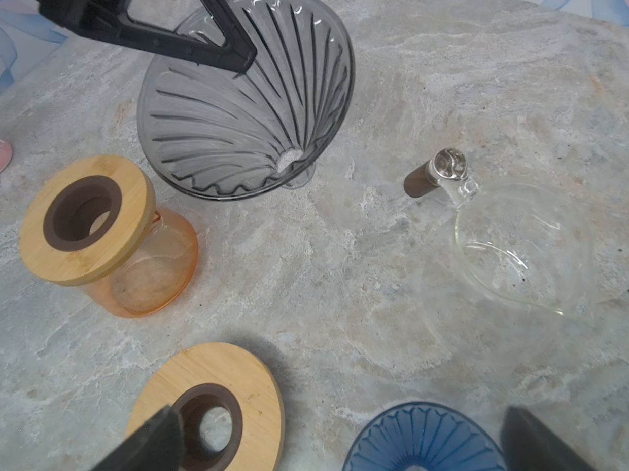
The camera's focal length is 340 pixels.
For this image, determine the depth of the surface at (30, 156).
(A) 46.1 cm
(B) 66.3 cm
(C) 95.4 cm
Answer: (A) 46.1 cm
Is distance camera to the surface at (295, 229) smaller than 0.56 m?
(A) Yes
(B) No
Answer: (A) Yes
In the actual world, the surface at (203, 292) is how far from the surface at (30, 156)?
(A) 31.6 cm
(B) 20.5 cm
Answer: (A) 31.6 cm
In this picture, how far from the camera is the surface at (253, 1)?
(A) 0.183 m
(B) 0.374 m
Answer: (A) 0.183 m
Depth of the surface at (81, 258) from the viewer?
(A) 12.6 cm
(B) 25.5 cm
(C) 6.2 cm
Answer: (B) 25.5 cm
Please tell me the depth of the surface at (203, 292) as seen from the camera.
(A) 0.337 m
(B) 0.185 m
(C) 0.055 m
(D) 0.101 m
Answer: (A) 0.337 m
